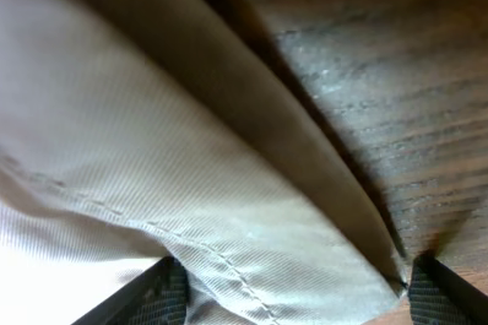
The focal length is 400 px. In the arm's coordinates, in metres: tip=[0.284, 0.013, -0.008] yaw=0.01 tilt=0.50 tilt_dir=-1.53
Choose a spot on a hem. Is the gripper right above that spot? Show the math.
Hem: at (276, 218)
Spot straight below the gripper: (297, 278)
Error right in the picture ≈ -0.004 m
Error up in the picture ≈ 0.032 m
Picture right, in the arm's axes = (cos(yaw), sin(yaw)) = (cos(0.01), sin(0.01)) = (1.000, 0.010)
Picture up, in the arm's axes = (-sin(yaw), cos(yaw)) = (-0.010, 1.000)
Move = error right × picture right + error up × picture up = -0.004 × (1.000, 0.010) + 0.032 × (-0.010, 1.000) = (-0.004, 0.032) m
Goal = tip + move = (0.284, 0.013) + (-0.004, 0.032) = (0.280, 0.045) m
Length of the move = √((-0.004)² + 0.032²) = 0.032 m
Lined up (within 0.02 m)? 0.032 ≥ 0.02, so no
